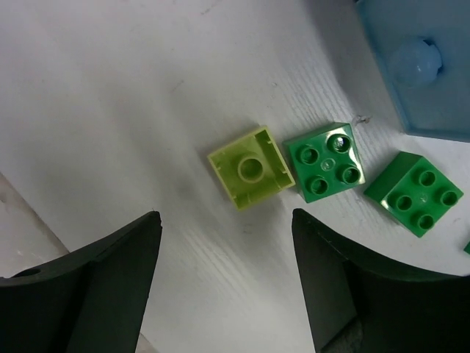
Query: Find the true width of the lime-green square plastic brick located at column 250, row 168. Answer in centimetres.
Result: My estimate is 3.1 centimetres.
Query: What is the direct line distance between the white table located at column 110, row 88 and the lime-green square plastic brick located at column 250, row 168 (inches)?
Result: It comes to 3.3 inches.
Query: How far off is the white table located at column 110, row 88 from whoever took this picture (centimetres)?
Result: Roughly 15.1 centimetres from the viewpoint.
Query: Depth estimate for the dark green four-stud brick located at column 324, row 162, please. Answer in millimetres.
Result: I'd say 140 millimetres.
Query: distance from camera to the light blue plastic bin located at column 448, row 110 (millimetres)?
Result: Around 118 millimetres.
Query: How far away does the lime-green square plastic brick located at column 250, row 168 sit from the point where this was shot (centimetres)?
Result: 14.1 centimetres, roughly.
